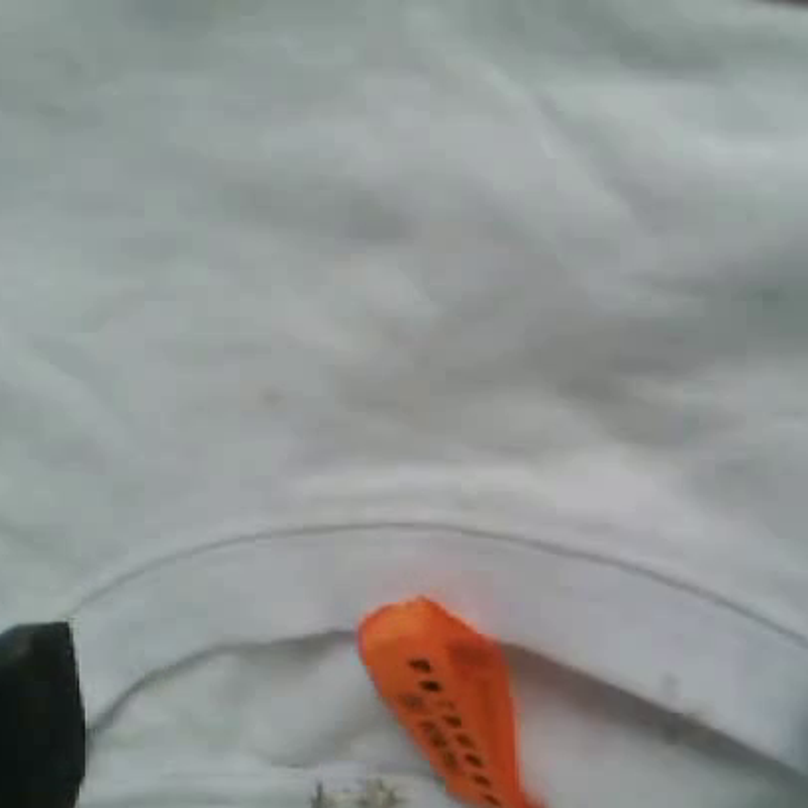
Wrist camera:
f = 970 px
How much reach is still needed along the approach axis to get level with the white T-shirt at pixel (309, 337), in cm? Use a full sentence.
The forward distance from the fingertips along the gripper's axis to the white T-shirt at pixel (309, 337) is 4.7cm.
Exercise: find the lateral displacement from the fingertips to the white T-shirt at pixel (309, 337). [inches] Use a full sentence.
The side-to-side move that centers the gripper on the white T-shirt at pixel (309, 337) is 1.0in to the left.
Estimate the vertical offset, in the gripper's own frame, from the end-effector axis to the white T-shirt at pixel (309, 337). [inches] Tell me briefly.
Move the gripper 1.3in up.
